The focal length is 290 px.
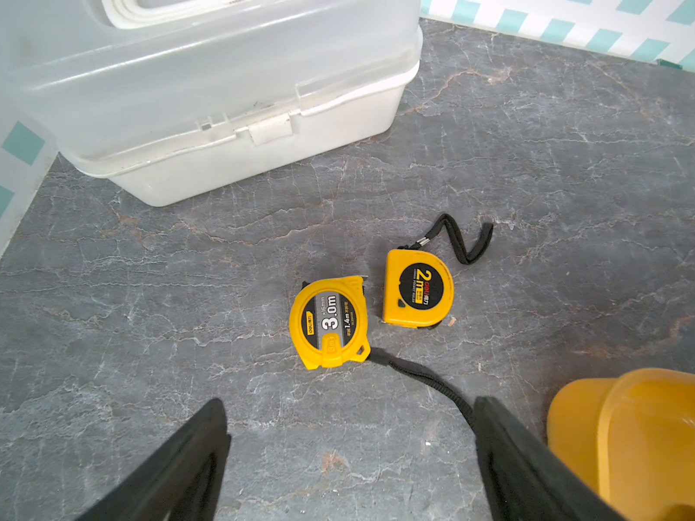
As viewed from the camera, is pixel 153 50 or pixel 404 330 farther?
pixel 404 330

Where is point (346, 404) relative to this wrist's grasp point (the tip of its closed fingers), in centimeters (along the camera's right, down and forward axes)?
(-0.1, 5.6, 13.1)

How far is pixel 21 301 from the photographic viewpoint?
234mm

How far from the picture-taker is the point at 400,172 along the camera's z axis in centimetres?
28.4

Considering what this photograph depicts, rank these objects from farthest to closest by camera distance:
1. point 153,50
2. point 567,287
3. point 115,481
point 567,287, point 115,481, point 153,50

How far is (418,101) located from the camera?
30.8 centimetres

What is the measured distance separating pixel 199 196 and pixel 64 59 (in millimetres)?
128

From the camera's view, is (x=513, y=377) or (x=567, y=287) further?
(x=567, y=287)

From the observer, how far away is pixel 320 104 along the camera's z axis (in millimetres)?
215

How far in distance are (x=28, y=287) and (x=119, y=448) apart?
0.475 feet

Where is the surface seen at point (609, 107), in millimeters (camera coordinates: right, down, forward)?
(292, -159, 319)

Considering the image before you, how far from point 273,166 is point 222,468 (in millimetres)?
225

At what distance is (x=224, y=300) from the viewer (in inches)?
9.57

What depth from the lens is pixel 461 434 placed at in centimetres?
22.6

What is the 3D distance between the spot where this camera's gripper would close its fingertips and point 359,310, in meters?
0.121

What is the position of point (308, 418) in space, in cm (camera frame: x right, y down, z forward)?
(-3.0, 11.2, 22.4)

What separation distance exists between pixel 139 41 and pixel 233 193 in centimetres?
12.8

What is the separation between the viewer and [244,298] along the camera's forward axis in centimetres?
24.5

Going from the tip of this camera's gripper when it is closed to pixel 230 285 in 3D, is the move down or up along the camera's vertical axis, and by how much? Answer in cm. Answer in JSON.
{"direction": "up", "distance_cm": 2.9}

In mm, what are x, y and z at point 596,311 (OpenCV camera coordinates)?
(219, 42, 257)

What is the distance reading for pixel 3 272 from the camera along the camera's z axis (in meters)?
0.239

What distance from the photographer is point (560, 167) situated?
29.5 cm

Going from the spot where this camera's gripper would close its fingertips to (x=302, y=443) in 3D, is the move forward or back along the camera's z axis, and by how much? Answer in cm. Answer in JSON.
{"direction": "forward", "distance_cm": 12.3}

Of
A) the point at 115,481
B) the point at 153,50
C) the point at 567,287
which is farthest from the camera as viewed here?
the point at 567,287

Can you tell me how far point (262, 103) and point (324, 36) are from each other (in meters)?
0.057

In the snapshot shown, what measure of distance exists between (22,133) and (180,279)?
0.230 metres
